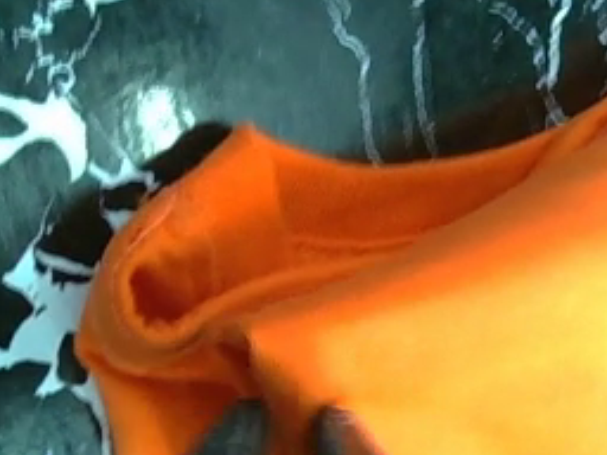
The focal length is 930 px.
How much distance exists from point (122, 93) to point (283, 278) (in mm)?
42

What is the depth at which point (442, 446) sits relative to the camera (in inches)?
6.69

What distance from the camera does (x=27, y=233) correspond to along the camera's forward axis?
152 mm

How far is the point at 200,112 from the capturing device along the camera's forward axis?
171 mm

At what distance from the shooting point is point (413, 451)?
0.542ft

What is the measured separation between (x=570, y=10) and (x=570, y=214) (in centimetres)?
7.2

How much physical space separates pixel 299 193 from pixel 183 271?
3.6 centimetres

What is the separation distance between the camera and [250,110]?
0.583 ft

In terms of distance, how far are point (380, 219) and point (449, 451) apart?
52 mm

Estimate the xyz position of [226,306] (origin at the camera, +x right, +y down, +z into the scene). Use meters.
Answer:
(-0.013, 0.013, 0.155)

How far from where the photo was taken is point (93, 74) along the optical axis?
0.16m

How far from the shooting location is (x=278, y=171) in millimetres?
178

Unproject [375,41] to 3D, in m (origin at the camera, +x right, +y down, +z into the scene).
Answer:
(0.015, -0.038, 0.196)

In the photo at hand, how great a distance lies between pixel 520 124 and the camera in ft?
0.76

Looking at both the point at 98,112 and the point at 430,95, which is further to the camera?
the point at 430,95

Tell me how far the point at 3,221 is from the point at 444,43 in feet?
0.35

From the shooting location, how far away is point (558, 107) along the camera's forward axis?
0.784 feet

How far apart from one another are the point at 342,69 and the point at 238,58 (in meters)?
0.03

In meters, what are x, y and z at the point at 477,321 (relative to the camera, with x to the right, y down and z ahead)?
(0.032, 0.017, 0.168)
